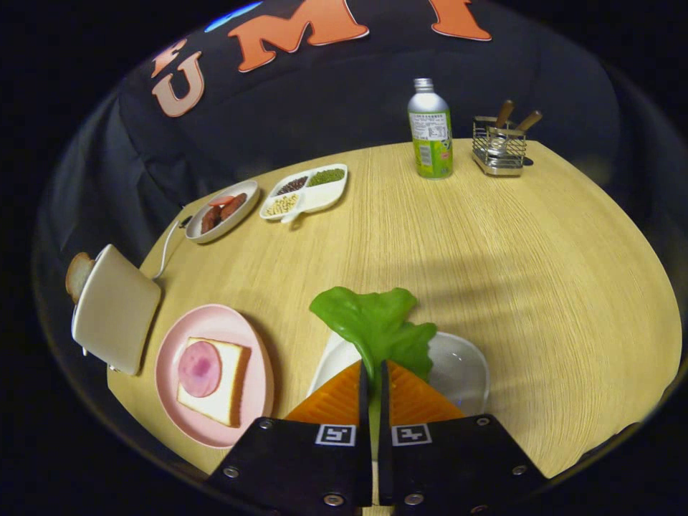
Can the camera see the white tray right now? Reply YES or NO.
YES
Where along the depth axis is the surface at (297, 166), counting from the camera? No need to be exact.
approx. 57 centimeters
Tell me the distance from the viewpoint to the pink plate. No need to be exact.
approx. 23 centimeters
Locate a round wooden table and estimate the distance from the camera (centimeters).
(484, 251), 23 centimeters
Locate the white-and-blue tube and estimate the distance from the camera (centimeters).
The camera can't see the white-and-blue tube from here.
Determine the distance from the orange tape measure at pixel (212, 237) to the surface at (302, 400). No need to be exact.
I don't see the orange tape measure anywhere in the frame.
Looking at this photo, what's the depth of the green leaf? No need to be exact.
approx. 17 centimeters
